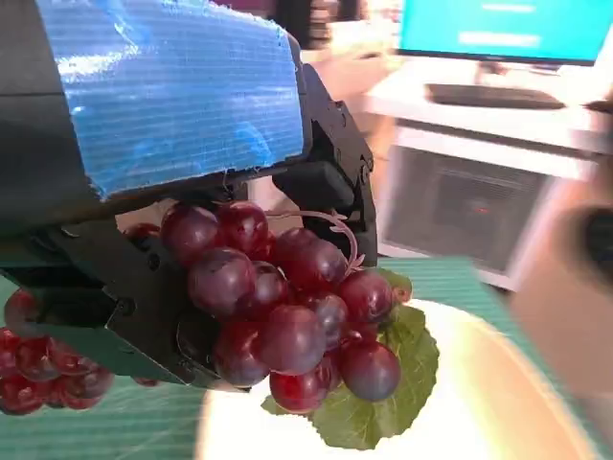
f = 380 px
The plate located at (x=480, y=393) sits 30.7 cm from the camera.
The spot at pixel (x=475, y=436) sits 28.6 cm from the camera.
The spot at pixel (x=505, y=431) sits 28.1 cm from the camera.
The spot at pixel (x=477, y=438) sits 28.5 cm from the camera.
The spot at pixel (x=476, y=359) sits 32.0 cm from the camera.
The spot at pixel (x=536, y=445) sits 26.1 cm from the camera.
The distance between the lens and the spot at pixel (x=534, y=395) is 27.4 cm.
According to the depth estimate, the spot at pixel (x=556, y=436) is 25.1 cm from the camera.
